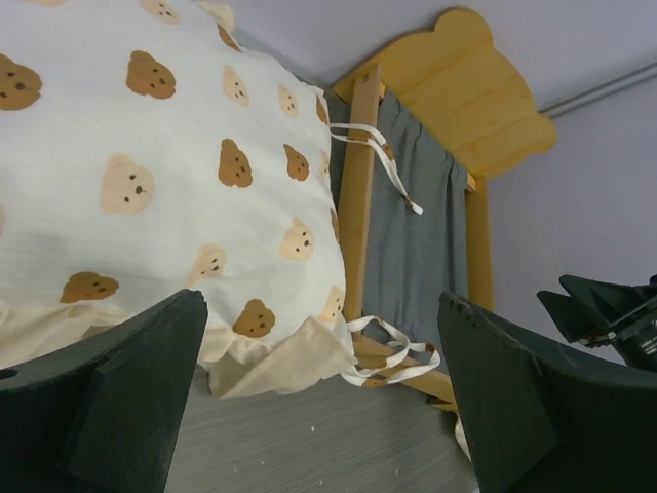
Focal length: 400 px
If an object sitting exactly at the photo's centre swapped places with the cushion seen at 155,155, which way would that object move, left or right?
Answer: left
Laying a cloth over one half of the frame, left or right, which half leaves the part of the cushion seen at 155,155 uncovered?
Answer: right
